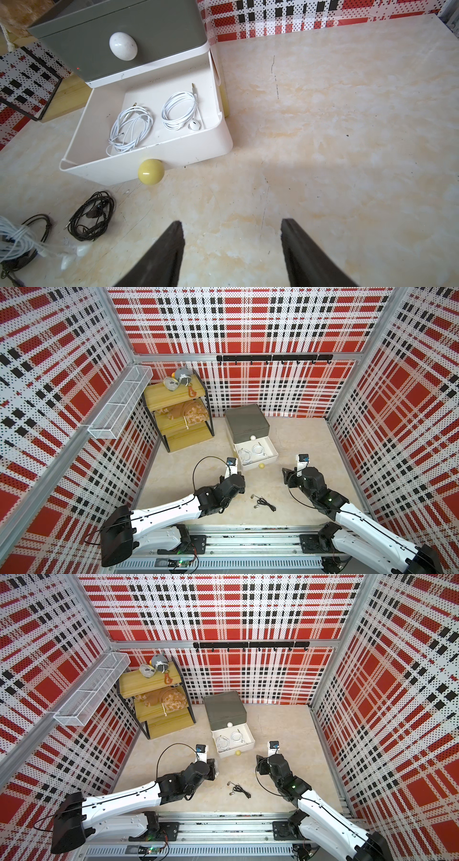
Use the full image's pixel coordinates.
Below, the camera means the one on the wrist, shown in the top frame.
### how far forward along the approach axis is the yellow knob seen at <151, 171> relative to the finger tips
The yellow knob seen at <151, 171> lies ahead of the gripper tips, along the gripper axis, by 86 millimeters.

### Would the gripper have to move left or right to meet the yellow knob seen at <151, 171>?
Relative to the end effector, the yellow knob seen at <151, 171> falls on the left.

